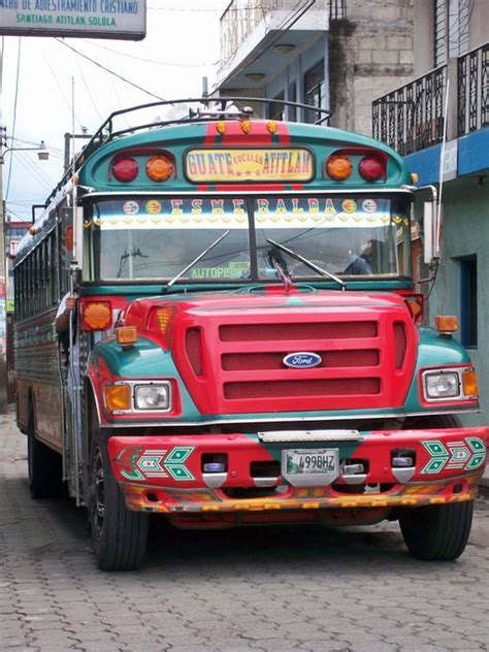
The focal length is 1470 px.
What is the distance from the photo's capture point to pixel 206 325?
7852 mm

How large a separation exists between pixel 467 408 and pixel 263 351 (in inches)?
47.2

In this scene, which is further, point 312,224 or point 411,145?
point 411,145

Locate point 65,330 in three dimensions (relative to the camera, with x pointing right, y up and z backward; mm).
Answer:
(-1255, -33, -10281)

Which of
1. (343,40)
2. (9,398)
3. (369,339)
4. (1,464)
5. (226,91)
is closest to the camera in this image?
(369,339)

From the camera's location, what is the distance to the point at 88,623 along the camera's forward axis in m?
6.89

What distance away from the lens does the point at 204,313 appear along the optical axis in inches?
312

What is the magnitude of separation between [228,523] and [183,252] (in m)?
1.88

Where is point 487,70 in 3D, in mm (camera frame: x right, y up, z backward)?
(2862, 3008, -17281)

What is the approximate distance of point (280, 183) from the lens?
934cm

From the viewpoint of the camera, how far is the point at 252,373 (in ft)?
25.8

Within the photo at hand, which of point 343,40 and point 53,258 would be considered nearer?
point 53,258

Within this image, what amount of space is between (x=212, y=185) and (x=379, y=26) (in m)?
17.7

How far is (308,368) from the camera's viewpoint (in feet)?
26.0

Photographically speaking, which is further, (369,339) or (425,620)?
(369,339)

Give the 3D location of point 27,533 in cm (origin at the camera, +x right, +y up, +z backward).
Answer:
(-158, -151, -1069)

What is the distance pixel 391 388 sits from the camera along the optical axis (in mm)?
7953

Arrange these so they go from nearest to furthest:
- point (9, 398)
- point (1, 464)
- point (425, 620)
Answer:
point (425, 620) < point (1, 464) < point (9, 398)

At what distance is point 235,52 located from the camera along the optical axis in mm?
28719

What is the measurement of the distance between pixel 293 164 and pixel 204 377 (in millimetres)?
2102

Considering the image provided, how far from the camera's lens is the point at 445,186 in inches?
731

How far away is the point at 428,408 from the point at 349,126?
1842 centimetres

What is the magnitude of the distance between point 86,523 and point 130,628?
4.64 m
